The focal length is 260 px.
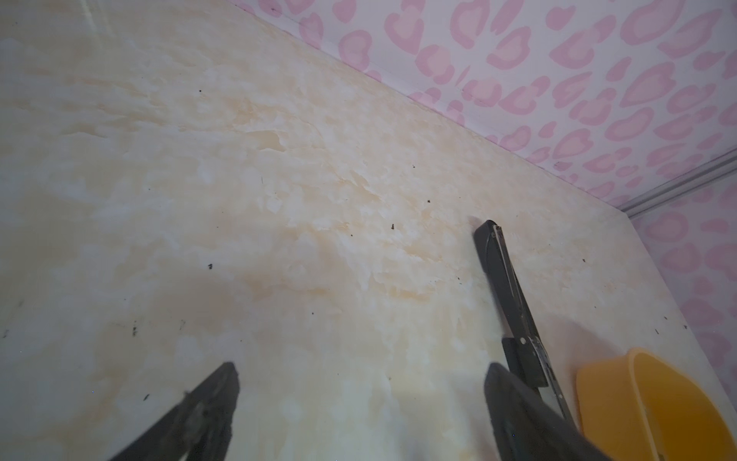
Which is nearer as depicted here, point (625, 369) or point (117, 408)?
point (117, 408)

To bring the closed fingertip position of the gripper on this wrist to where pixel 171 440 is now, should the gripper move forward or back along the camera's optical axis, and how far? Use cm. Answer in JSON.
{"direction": "back", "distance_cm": 3.1}

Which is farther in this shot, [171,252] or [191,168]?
[191,168]

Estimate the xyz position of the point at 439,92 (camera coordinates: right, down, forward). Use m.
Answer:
(0.154, -0.245, 0.492)

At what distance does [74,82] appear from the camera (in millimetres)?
231

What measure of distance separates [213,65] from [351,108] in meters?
0.179

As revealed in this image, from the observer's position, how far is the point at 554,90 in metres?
0.475

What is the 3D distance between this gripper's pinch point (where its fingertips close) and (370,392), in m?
0.142

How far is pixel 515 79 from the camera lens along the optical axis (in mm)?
466

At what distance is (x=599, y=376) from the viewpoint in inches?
11.27

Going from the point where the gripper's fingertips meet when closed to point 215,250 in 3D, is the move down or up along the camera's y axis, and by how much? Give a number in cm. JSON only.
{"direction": "up", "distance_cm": 3.5}

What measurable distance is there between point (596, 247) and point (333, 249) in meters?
0.547

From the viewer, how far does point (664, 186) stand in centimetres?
61.6

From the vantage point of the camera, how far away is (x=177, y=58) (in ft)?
0.956

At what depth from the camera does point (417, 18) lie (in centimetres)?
40.5

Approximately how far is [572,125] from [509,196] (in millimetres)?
231

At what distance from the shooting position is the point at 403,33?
423 mm

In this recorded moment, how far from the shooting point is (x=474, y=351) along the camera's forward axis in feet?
0.899

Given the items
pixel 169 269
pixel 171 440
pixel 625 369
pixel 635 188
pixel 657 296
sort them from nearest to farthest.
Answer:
pixel 171 440 → pixel 169 269 → pixel 625 369 → pixel 657 296 → pixel 635 188

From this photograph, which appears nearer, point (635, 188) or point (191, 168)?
point (191, 168)

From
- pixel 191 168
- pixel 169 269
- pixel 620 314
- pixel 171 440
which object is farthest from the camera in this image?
pixel 620 314

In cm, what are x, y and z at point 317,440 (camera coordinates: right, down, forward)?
(-3.0, 14.1, 18.5)

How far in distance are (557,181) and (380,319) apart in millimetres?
563

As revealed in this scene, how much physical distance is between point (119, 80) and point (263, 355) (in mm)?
281

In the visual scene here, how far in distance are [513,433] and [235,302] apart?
191 millimetres

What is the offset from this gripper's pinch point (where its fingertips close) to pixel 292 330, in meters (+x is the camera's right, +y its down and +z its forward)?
(-0.054, 0.026, 0.117)

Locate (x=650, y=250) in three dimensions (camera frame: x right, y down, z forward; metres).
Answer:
(0.724, 0.047, 0.637)
